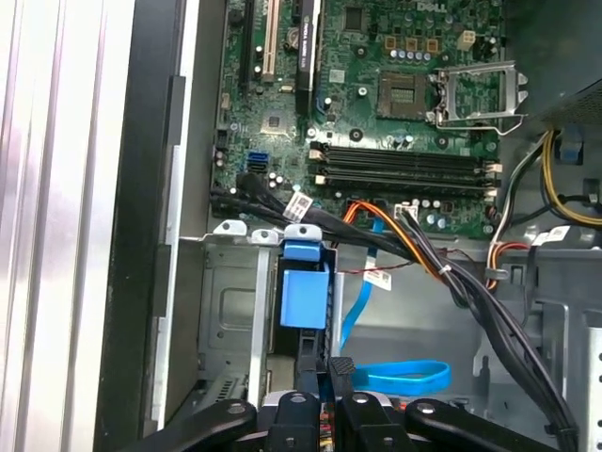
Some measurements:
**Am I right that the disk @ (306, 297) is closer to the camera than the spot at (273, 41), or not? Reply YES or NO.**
YES

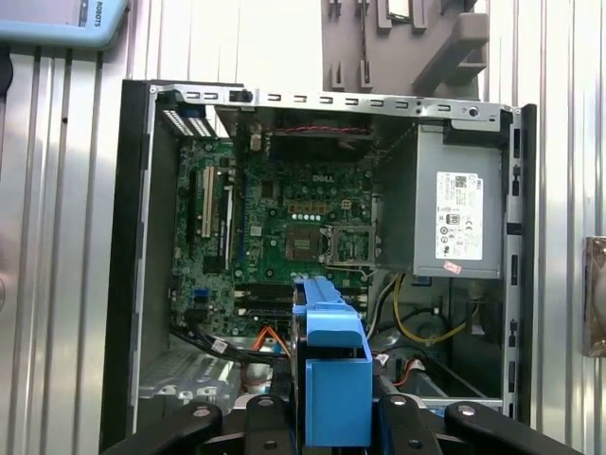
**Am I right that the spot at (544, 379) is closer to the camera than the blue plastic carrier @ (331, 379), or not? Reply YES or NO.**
NO

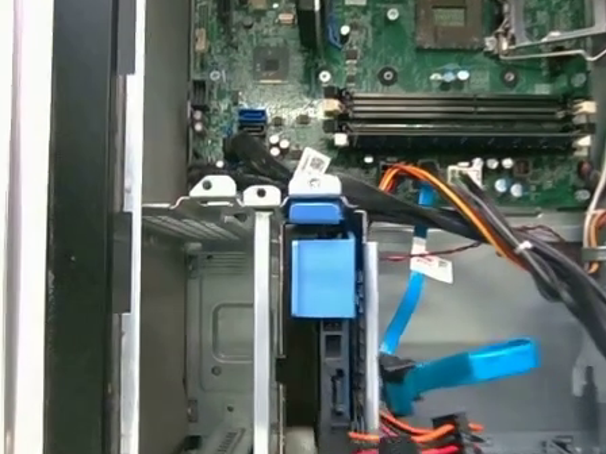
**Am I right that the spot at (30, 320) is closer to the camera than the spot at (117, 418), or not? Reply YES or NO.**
NO

